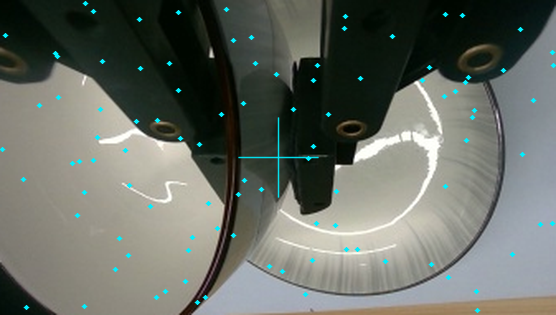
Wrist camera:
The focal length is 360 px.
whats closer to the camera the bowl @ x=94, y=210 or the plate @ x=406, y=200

The bowl

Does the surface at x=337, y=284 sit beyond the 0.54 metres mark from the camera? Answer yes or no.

No

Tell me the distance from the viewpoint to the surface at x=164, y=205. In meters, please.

0.130 metres

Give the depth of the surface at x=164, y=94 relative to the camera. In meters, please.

0.063 metres

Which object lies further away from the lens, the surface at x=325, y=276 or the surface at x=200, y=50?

The surface at x=325, y=276

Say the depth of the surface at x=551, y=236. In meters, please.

0.181 metres

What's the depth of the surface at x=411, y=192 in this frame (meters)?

0.196 metres

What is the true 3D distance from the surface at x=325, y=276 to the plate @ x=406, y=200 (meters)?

0.070 metres

